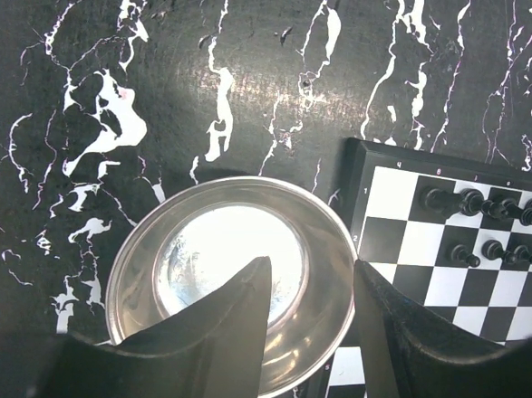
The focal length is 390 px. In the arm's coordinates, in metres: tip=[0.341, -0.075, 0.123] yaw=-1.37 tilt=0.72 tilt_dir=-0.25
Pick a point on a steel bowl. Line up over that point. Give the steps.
Steel bowl: at (239, 218)
Spot straight below the gripper: (256, 213)
Error right in the image: about -0.010 m
Error up in the image: about -0.003 m
Image right, in the arm's axes = (cos(yaw), sin(yaw)) = (cos(-1.37), sin(-1.37)) = (0.199, -0.980)
Image up, in the arm's axes = (-sin(yaw), cos(yaw)) = (0.980, 0.199)
Move = error right * image right + error up * image up = -0.010 * (0.199, -0.980) + (-0.003) * (0.980, 0.199) = (-0.005, 0.009) m
Target = tip + move = (0.341, -0.075) + (-0.005, 0.009) = (0.336, -0.066) m
Distance to move = sqrt((-0.005)^2 + 0.009^2) = 0.010 m
Lined up already (within 0.02 m)? 0.010 < 0.02, so yes
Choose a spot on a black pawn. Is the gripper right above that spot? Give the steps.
Black pawn: at (492, 250)
Spot straight below the gripper: (256, 213)
Error right in the image: about 0.176 m
Error up in the image: about -0.039 m
Image right, in the arm's axes = (cos(yaw), sin(yaw)) = (cos(-1.37), sin(-1.37)) = (0.199, -0.980)
Image up, in the arm's axes = (-sin(yaw), cos(yaw)) = (0.980, 0.199)
Move = error right * image right + error up * image up = 0.176 * (0.199, -0.980) + (-0.039) * (0.980, 0.199) = (-0.003, -0.180) m
Target = tip + move = (0.341, -0.075) + (-0.003, -0.180) = (0.338, -0.255) m
Distance to move = sqrt((-0.003)^2 + (-0.180)^2) = 0.180 m
Lined up (within 0.02 m)? 0.180 >= 0.02, so no
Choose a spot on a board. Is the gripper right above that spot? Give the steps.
Board: at (508, 302)
Spot straight below the gripper: (256, 213)
Error right in the image: about 0.206 m
Error up in the image: about -0.090 m
Image right, in the arm's axes = (cos(yaw), sin(yaw)) = (cos(-1.37), sin(-1.37)) = (0.199, -0.980)
Image up, in the arm's axes = (-sin(yaw), cos(yaw)) = (0.980, 0.199)
Move = error right * image right + error up * image up = 0.206 * (0.199, -0.980) + (-0.090) * (0.980, 0.199) = (-0.047, -0.220) m
Target = tip + move = (0.341, -0.075) + (-0.047, -0.220) = (0.294, -0.295) m
Distance to move = sqrt((-0.047)^2 + (-0.220)^2) = 0.225 m
Lined up (within 0.02 m)? 0.225 >= 0.02, so no
